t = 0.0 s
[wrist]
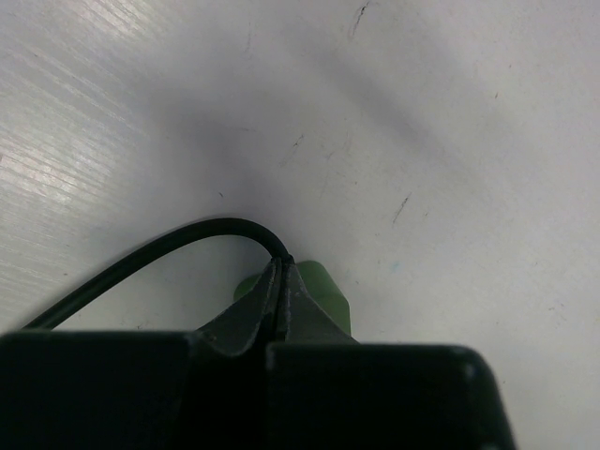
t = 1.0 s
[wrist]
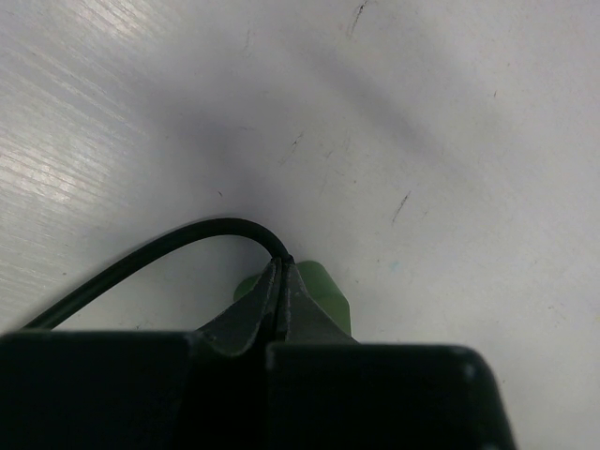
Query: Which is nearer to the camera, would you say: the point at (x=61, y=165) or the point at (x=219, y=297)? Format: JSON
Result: {"result": "point at (x=61, y=165)"}
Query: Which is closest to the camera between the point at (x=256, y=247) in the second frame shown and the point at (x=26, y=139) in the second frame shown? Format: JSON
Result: {"result": "point at (x=26, y=139) in the second frame shown"}
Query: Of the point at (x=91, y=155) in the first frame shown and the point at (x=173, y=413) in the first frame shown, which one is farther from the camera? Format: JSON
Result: {"result": "point at (x=91, y=155) in the first frame shown"}
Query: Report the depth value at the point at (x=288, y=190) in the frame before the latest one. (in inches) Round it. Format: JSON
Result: {"result_in": 6}
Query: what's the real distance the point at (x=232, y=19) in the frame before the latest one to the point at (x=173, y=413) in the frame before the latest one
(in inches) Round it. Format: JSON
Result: {"result_in": 5}
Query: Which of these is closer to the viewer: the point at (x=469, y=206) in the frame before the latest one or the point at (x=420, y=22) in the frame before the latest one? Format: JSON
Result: {"result": "point at (x=420, y=22) in the frame before the latest one"}
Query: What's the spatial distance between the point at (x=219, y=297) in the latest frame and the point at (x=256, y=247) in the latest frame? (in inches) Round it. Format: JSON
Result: {"result_in": 1}
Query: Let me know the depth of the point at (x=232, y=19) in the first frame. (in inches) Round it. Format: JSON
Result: {"result_in": 5}
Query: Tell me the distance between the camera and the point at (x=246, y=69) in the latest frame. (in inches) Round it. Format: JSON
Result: {"result_in": 5}
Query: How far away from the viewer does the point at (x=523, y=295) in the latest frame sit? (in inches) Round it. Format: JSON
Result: {"result_in": 9}
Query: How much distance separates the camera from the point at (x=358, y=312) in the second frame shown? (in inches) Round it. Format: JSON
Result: {"result_in": 8}
